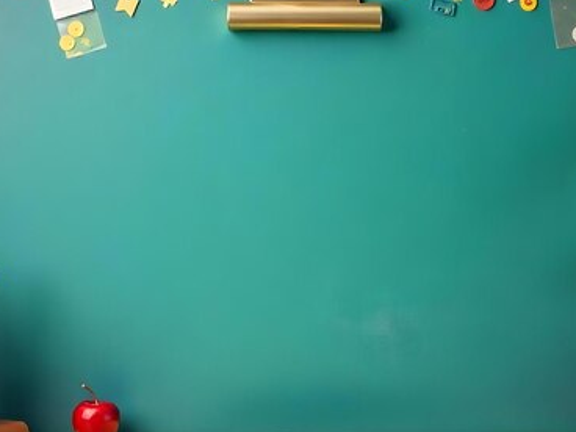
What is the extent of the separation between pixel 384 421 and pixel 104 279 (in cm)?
50

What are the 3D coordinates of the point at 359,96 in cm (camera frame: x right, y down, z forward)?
(11, -19, 158)

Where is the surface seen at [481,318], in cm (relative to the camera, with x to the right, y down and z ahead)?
(31, 16, 157)

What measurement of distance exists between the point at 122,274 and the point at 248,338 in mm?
222

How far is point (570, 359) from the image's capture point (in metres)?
1.57

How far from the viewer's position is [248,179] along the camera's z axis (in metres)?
1.58

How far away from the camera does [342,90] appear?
158 cm

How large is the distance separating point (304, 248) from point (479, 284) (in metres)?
0.28

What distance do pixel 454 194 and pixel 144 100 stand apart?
51cm

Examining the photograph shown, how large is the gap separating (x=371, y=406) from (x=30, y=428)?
21.2 inches

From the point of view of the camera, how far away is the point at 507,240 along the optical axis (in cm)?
157

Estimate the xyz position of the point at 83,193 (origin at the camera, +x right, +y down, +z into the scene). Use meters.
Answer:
(-0.32, -0.04, 1.58)

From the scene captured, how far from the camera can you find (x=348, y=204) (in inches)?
62.1

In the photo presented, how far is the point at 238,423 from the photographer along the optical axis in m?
1.56

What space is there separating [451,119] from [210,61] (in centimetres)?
39

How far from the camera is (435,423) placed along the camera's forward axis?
1.57 m

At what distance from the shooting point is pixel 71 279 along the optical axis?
1.58 meters

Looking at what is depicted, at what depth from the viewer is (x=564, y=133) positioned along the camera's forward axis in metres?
1.58
